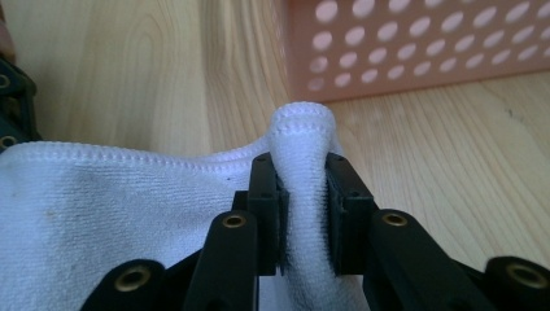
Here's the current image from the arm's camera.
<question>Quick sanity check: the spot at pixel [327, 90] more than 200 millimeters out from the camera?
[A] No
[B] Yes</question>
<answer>[A]</answer>
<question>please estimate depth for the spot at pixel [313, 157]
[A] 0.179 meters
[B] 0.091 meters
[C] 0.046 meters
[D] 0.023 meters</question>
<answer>[B]</answer>
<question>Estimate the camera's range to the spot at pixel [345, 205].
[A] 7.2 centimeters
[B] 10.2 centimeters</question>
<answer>[A]</answer>
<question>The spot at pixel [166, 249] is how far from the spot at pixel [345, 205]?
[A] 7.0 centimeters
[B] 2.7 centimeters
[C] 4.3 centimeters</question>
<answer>[A]</answer>
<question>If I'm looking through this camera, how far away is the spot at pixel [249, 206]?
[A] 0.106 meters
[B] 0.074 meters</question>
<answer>[B]</answer>
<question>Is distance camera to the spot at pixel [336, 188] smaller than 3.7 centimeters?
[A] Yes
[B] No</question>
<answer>[B]</answer>
